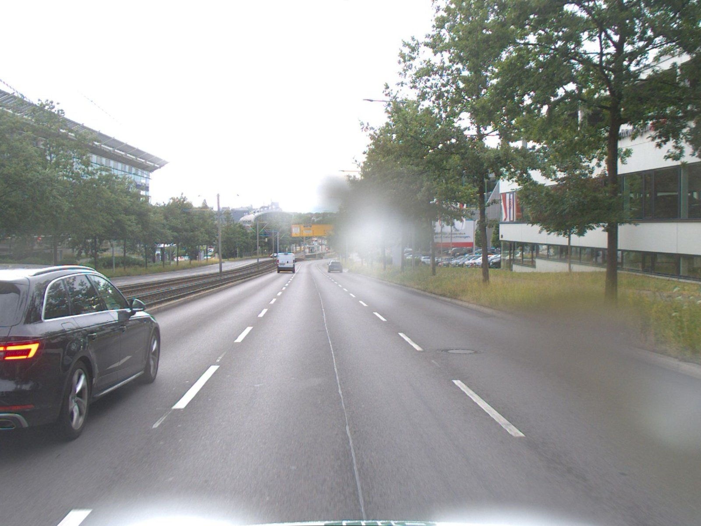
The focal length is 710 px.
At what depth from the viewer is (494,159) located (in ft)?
77.4

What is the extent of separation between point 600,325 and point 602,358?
2.75 m

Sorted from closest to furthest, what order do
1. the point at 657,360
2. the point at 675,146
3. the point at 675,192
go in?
the point at 657,360, the point at 675,146, the point at 675,192

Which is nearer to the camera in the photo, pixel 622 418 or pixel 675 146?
pixel 622 418

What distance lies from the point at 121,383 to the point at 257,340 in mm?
6243

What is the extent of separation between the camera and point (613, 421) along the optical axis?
22.5 ft

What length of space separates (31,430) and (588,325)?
11.5 meters

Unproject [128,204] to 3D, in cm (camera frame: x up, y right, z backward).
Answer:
(592, -2349, -7454)

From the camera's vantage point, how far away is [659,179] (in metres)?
39.1

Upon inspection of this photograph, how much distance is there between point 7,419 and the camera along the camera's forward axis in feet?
14.6

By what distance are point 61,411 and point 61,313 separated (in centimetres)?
83

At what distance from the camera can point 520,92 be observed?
53.9ft

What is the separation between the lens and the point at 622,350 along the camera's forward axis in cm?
1182

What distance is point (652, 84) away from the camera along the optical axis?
15.4 m

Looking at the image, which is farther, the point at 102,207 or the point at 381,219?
the point at 102,207

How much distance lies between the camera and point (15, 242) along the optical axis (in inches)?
2388

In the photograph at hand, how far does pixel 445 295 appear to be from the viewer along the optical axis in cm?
2814

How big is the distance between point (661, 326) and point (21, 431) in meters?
10.6

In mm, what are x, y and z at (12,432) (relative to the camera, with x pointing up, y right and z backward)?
(-1059, -2226, -4634)

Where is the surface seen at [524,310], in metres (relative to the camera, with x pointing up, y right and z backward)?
(-1.15, 4.49, -18.30)

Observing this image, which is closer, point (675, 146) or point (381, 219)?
point (675, 146)

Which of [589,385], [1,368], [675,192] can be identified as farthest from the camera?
[675,192]

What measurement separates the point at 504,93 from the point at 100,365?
11.2 meters
